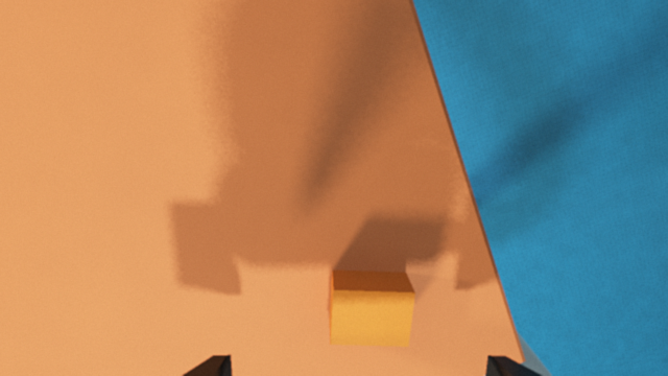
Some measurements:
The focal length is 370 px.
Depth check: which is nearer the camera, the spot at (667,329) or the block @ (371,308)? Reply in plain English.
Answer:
The block @ (371,308) is nearer the lens.
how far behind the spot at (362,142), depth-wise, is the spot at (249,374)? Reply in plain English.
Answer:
1.1 in behind.
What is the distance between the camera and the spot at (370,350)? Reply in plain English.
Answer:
The depth is 6.8 in.
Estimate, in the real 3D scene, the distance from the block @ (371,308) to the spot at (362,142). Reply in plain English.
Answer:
It's about 2.6 in.
